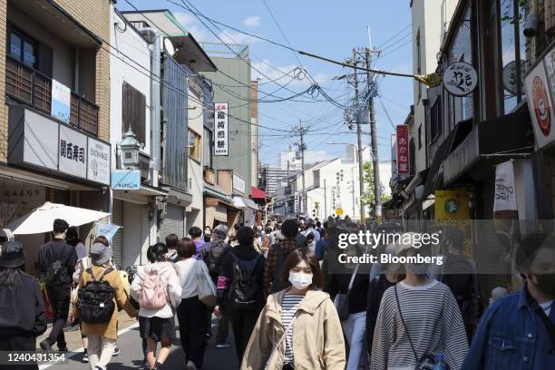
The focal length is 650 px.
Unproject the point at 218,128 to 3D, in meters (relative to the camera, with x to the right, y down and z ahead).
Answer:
(-2.91, -2.78, 31.95)

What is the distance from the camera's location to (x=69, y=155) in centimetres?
1445

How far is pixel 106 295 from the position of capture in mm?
7441

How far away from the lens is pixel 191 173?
27266 mm

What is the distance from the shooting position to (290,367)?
4477 mm

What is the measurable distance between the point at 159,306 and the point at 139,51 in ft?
43.4

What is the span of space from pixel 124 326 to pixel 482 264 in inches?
274

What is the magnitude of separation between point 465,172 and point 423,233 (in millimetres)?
3194

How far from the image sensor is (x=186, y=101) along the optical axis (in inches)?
1003

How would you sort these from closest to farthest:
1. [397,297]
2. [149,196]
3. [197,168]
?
[397,297], [149,196], [197,168]

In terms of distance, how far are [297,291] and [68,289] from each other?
5934 millimetres

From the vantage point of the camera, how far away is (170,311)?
26.3 ft

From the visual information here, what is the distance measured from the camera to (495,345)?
3312mm

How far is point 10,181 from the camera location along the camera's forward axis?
13805 mm

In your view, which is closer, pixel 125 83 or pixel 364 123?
pixel 125 83

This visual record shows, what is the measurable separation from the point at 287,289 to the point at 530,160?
4.84 meters

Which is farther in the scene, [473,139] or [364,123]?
[364,123]

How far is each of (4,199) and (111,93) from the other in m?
4.55

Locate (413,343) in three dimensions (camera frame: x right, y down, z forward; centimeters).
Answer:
(100, 115, 476)

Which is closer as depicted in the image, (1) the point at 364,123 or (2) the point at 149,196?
(2) the point at 149,196

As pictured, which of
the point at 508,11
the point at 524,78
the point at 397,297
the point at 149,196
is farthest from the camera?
the point at 149,196

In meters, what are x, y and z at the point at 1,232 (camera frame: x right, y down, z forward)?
(-4.09, 0.71, 9.67)

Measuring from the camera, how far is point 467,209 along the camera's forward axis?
14.1 metres
